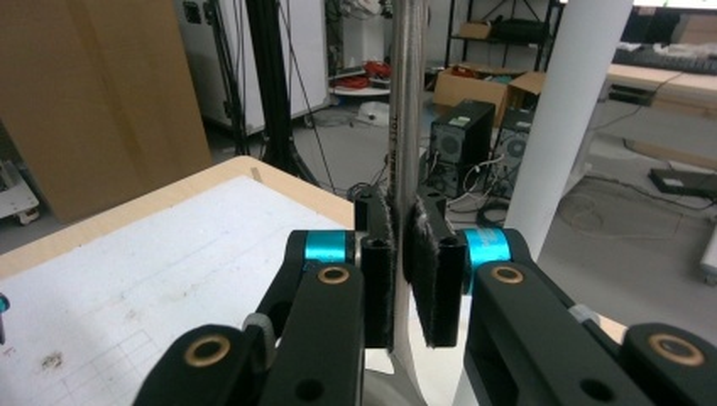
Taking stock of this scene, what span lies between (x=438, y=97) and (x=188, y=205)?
7.639ft

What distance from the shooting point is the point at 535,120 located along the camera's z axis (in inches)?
5.49

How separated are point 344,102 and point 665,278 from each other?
2387 mm

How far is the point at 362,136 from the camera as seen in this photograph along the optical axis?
2505 millimetres

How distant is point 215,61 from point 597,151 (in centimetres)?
225.5

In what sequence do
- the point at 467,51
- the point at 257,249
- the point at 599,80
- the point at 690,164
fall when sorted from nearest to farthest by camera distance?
the point at 599,80
the point at 257,249
the point at 690,164
the point at 467,51

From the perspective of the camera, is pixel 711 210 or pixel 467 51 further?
pixel 467 51

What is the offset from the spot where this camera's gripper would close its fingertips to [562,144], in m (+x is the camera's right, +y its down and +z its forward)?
(0.066, -0.028, 0.022)

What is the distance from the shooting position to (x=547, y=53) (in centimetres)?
242.6

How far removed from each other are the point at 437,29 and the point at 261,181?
300.1cm

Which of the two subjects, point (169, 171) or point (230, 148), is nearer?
point (169, 171)

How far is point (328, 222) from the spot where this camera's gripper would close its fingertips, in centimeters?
42.3

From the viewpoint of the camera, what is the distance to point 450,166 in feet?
5.596

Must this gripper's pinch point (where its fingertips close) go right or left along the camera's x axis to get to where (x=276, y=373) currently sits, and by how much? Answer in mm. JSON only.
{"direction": "left", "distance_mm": 20}

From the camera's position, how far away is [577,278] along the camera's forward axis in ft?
4.286

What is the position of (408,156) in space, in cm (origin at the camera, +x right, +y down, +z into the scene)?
(1.3, -1.1, 9.2)

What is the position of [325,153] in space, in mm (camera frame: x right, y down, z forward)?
(-203, -307, 2296)

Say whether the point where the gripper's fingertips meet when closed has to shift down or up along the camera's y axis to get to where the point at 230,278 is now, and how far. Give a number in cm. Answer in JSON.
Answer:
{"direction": "down", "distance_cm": 8.5}

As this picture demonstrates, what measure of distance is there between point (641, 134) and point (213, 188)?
1.711 metres

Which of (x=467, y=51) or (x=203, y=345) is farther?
(x=467, y=51)

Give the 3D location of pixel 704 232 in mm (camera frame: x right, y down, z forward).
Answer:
(1412, 123, 1491)

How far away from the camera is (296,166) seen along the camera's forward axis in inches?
63.02

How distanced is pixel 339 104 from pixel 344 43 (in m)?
0.503

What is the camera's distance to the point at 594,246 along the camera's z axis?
4.745 ft

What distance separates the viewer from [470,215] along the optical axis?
167.1 centimetres

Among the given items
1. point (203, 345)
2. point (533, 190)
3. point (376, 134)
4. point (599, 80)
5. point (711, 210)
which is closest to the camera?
point (203, 345)

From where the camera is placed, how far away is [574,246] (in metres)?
1.450
